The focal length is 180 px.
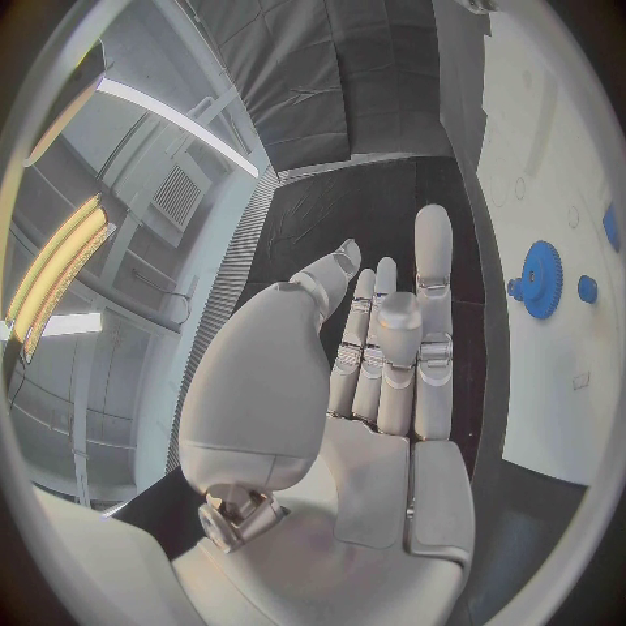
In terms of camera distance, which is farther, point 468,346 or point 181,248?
point 181,248

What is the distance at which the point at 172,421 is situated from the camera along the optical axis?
1.048m

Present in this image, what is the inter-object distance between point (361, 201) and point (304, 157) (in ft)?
2.059

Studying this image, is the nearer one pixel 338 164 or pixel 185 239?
pixel 338 164

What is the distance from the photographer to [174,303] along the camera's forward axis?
1.453 metres

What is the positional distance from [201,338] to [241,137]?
2100mm

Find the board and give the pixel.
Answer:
[547,171]

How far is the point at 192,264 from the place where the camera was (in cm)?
148.2

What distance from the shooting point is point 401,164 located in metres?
0.970

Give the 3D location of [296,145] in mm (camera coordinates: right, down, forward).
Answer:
(-147, -1062, 1124)

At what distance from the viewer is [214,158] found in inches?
67.14

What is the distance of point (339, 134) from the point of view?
39.64 inches

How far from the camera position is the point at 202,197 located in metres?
1.513

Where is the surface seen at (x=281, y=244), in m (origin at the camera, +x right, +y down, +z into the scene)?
(-0.221, -0.365, 1.077)

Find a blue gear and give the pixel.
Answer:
(536, 278)

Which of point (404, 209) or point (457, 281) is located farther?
point (404, 209)

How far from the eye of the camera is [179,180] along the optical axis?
1276 mm

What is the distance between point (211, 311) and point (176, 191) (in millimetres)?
1143

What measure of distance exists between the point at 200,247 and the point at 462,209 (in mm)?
2154
